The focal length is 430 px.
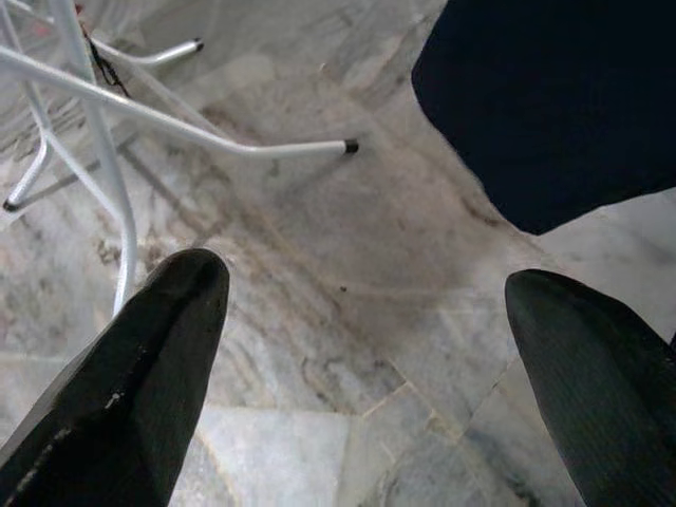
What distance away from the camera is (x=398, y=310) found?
28.39 inches

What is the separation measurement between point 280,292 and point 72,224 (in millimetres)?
511

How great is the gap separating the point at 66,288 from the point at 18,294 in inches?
4.32

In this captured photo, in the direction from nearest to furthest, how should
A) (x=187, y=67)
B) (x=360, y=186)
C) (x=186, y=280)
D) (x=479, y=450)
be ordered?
1. (x=186, y=280)
2. (x=479, y=450)
3. (x=360, y=186)
4. (x=187, y=67)

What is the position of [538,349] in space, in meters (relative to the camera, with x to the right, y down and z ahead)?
(0.040, 0.020, 0.087)

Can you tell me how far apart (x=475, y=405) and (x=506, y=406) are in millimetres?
44

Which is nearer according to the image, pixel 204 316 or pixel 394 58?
pixel 204 316

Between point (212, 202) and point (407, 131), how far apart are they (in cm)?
42.2

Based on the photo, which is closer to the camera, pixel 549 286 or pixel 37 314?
pixel 549 286

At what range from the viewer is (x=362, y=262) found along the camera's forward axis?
0.769 metres

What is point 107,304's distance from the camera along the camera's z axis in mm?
819

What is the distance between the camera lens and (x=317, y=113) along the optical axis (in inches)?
36.67

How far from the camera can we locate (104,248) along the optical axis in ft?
2.878

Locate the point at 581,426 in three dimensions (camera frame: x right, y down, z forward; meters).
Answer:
(0.041, 0.030, 0.073)

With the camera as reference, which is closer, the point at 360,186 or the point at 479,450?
the point at 479,450

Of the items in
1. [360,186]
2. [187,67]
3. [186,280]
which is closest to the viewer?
[186,280]

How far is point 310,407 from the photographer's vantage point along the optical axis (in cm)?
67.8

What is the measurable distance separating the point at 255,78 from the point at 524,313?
1.037 metres

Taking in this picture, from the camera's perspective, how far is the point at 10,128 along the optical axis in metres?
1.100

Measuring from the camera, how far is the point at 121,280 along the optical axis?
2.432 ft

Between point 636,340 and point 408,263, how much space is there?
2.262 feet

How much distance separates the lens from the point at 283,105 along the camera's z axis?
958 mm

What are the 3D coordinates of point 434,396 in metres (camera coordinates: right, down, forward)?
(0.140, 0.221, 0.655)
